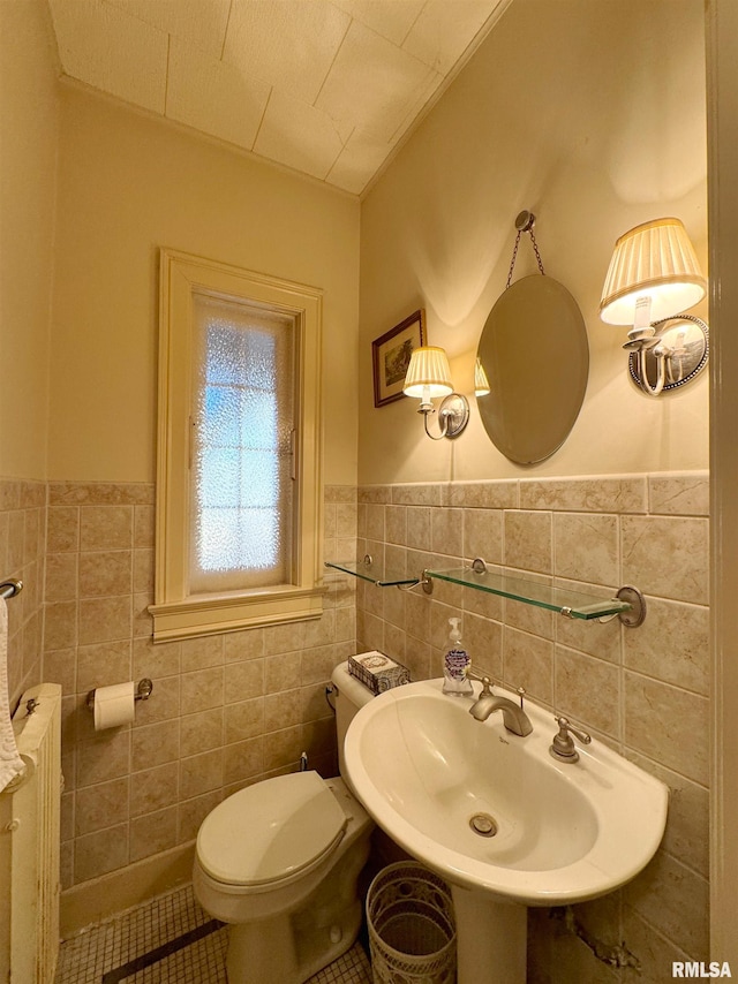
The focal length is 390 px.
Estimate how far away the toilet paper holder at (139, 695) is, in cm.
130.7
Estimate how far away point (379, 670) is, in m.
1.320
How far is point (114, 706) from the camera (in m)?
1.208
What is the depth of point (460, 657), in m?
1.023
